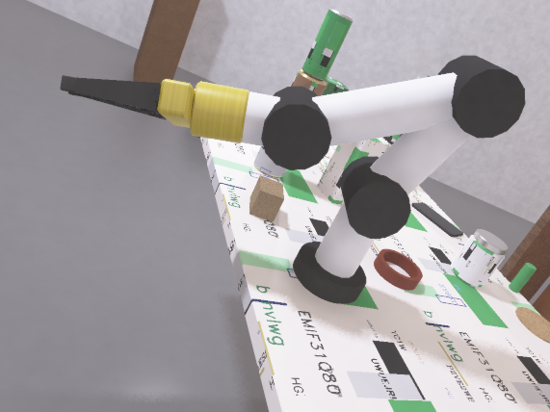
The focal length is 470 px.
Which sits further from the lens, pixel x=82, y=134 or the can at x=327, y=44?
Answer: Pixel x=82, y=134.
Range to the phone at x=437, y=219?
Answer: Approximately 1.239 metres.
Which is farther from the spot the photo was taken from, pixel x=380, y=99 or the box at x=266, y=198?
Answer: The box at x=266, y=198.
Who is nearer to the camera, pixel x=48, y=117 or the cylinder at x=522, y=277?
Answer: The cylinder at x=522, y=277.
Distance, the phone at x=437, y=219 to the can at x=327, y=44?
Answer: Approximately 0.583 metres.
